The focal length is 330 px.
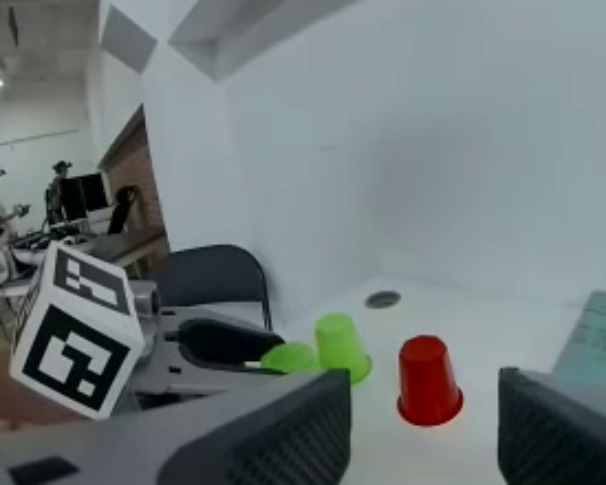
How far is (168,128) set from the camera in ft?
3.670

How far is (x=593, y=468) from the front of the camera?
0.158ft

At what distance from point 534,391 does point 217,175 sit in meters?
1.233

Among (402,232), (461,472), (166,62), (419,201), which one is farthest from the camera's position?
(166,62)

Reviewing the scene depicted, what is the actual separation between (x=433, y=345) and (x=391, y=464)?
0.405 ft

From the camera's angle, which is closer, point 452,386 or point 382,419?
point 452,386

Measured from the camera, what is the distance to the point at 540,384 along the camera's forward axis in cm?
7.7

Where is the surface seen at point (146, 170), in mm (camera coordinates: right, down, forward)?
(-1250, -532, 2677)

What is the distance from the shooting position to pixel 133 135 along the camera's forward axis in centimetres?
278.6

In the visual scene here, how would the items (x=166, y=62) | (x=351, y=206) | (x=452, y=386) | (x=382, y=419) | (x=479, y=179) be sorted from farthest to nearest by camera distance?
(x=166, y=62)
(x=351, y=206)
(x=479, y=179)
(x=382, y=419)
(x=452, y=386)

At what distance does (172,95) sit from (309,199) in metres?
0.642

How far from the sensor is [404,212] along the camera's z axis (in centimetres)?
61.7

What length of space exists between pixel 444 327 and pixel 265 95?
75.9 cm

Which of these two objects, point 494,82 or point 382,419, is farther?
point 494,82

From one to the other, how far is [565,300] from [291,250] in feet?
2.468

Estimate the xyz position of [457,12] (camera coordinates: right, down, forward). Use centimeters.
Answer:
(21.2, -35.6, 40.1)

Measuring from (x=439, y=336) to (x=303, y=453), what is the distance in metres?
0.420

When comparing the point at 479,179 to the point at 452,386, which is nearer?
the point at 452,386

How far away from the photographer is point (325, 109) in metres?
0.716

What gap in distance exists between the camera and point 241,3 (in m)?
0.818

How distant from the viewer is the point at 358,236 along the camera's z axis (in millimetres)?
752

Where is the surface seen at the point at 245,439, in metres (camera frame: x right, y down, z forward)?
(-0.014, 0.041, 0.068)

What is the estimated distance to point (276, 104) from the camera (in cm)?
86.9
